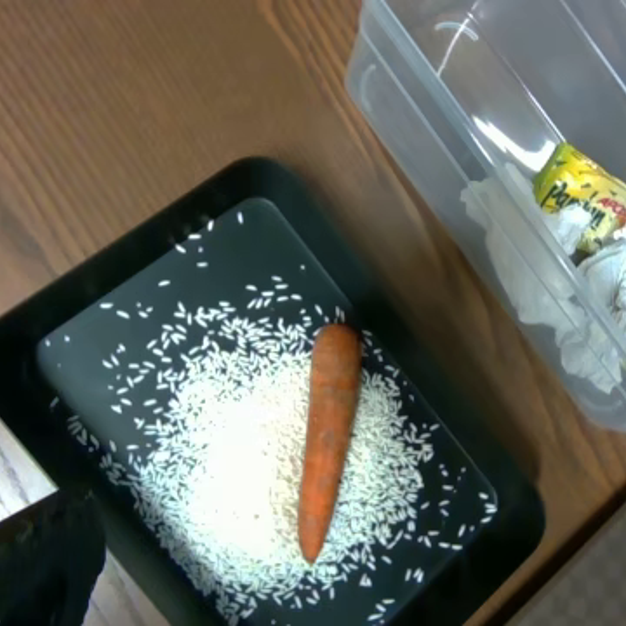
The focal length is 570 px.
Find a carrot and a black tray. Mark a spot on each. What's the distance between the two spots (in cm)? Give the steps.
Carrot: at (336, 353), depth ≈ 31.1 cm
Black tray: at (35, 366), depth ≈ 29.8 cm
Offset across the image ≈ 15.9 cm
Depth offset = 31.1 - 29.8 = 1.3 cm
Total distance = √(offset across the image² + depth offset²) = √(15.9² + 1.3²) = 16.0 cm
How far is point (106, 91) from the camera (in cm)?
32.5
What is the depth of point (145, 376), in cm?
31.0
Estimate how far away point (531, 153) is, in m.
0.383
